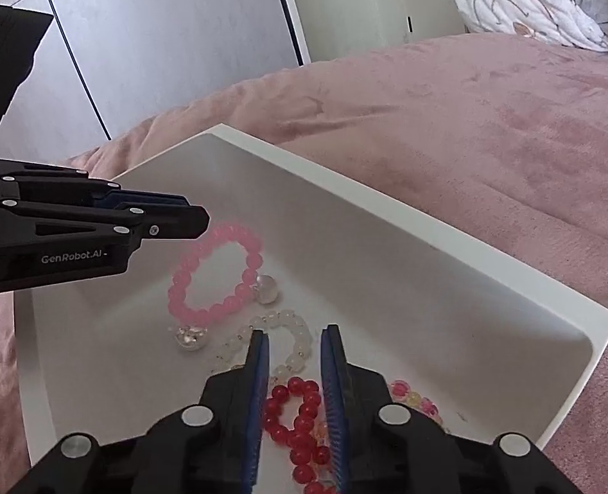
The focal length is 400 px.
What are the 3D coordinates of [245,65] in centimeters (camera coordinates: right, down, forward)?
(-25.1, -78.7, 156.8)

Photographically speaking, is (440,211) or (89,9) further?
(89,9)

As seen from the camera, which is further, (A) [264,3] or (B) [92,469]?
(A) [264,3]

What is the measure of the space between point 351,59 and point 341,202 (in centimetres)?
48.3

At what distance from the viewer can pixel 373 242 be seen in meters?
0.179

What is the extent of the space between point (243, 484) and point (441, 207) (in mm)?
287

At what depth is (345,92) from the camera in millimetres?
498

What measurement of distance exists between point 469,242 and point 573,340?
5.5 centimetres

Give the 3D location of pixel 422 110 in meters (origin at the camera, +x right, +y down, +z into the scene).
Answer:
(0.142, -0.161, 0.436)

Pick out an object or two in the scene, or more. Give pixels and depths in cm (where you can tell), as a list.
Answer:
- white bead bracelet (287, 332)
- tray (423, 248): 15.2 cm
- red bracelet (301, 421)

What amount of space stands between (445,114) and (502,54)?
264 mm

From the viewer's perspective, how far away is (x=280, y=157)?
22.7 cm

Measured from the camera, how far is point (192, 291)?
0.297m

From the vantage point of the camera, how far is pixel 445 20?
6.093 feet

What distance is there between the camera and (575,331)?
0.102 metres

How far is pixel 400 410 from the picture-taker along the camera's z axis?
8.1 centimetres

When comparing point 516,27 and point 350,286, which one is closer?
point 350,286

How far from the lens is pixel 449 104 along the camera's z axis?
0.438 m
